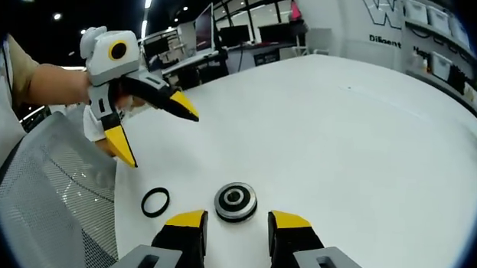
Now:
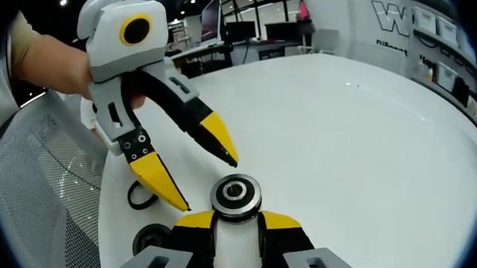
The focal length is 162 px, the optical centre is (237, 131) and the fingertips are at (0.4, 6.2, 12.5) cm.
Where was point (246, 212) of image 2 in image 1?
[244, 214]
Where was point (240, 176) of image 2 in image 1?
[238, 184]
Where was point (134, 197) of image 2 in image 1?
[147, 207]
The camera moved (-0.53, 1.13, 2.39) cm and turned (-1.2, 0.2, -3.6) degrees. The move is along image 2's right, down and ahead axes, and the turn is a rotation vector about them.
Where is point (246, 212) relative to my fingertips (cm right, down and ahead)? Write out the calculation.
Same point in image 1: (244, 214)
Lens distortion: small
Corrected for the turn = (244, 214) rotated by (1.2, -0.2, 3.6) degrees = (238, 210)
Disparity in x = 238 − 246 = -8 px, too small to triangulate
Estimated depth ≈ 11.1 cm
Right of the camera ≈ 0.6 cm
Down from the camera ≈ 6.1 cm
From the fingertips = (right, down, depth) − fingertips = (0.6, 6.1, 11.1) − (0.4, 6.2, 12.5) = (0.2, -0.1, -1.4) cm
Between the fingers? yes
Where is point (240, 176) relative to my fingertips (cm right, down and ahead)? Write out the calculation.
Same point in image 1: (238, 184)
Lens distortion: small
Corrected for the turn = (238, 184) rotated by (1.2, -0.2, 3.6) degrees = (234, 180)
Disparity in x = 234 − 240 = -6 px, too small to triangulate
Estimated depth ≈ 13.7 cm
Right of the camera = (x − centre x) × depth / focal length = (240 − 237) × 13.7 / 162 = 0.3 cm
Down from the camera = (y − centre y) × depth / focal length = (176 − 131) × 13.7 / 162 = 3.8 cm
From the fingertips = (right, down, depth) − fingertips = (0.3, 3.8, 13.7) − (0.4, 6.2, 12.5) = (-0.1, -2.4, 1.2) cm
Between the fingers? no
